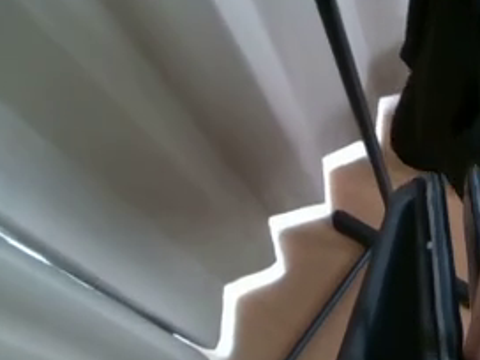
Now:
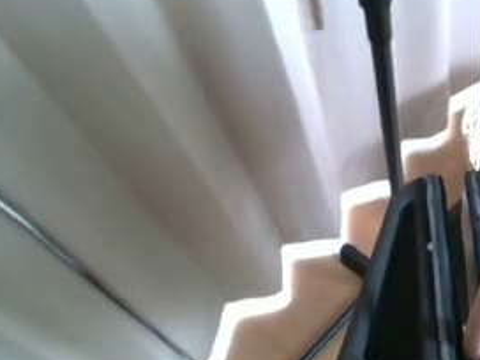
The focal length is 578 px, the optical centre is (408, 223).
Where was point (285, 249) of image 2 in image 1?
[272, 221]
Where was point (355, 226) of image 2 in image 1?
[339, 190]
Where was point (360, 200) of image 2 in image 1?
[340, 162]
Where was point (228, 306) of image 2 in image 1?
[227, 287]
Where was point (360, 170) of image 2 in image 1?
[336, 133]
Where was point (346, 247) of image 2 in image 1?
[337, 214]
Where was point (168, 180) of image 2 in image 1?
[140, 171]
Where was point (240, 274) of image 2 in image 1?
[234, 255]
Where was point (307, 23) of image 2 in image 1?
out of view
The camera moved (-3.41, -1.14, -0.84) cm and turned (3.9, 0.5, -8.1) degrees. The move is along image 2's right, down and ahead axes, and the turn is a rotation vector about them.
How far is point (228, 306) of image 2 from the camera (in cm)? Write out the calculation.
In image 1: (227, 287)
Lens distortion: small
With the camera's turn undone = (227, 287) rotated by (-3.9, -0.5, 8.1) degrees = (210, 300)
Shift in x = 210 − 228 = -18 px
Pixels from centre = 210 − 408 = -198 px
Depth = (focal length × move right − pixels from centre × move ahead) ÷ shift = (578 × (-3.41) − (-198) × (-0.84)) ÷ (-18) = (-1970.98 − 166.32) ÷ (-18) = -2137.3 ÷ (-18) = 118.7 cm
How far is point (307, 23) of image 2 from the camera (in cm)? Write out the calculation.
In image 1: out of view, so can't triangulate
Estimated depth ≈ 86.9 cm
